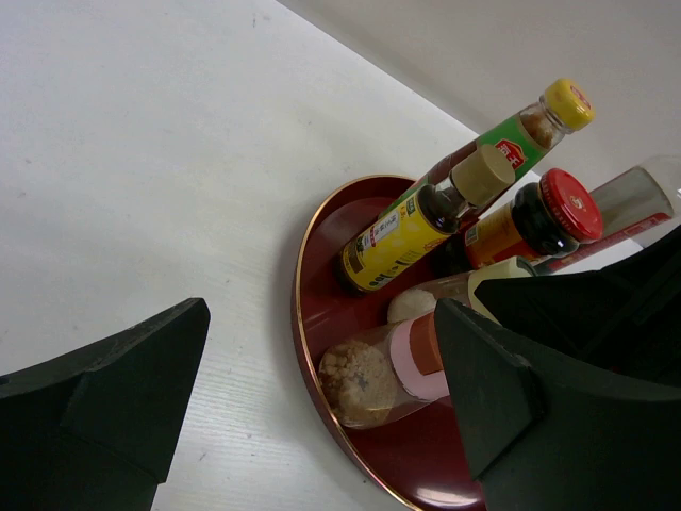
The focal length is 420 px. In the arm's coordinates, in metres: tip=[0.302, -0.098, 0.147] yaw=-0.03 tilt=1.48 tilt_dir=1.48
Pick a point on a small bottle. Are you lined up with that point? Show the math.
Small bottle: at (431, 213)
Where the gripper would land if lowered straight down: (200, 396)
Offset right in the image ~ 0.092 m
Offset up in the image ~ 0.100 m
Image right, in the arm's axes = (cos(yaw), sin(yaw)) = (cos(-0.03), sin(-0.03)) = (1.000, -0.030)
Image up, in the arm's axes = (-sin(yaw), cos(yaw)) = (0.030, 1.000)
Move = offset right * image right + offset up * image up = 0.092 * (1.000, -0.030) + 0.100 * (0.030, 1.000) = (0.095, 0.097) m
New position = tip + move = (0.302, -0.098) + (0.095, 0.097) = (0.397, -0.001) m
Distance to move = sqrt(0.095**2 + 0.097**2) = 0.136 m
Lined up (within 0.02 m)? 0.136 >= 0.02, so no
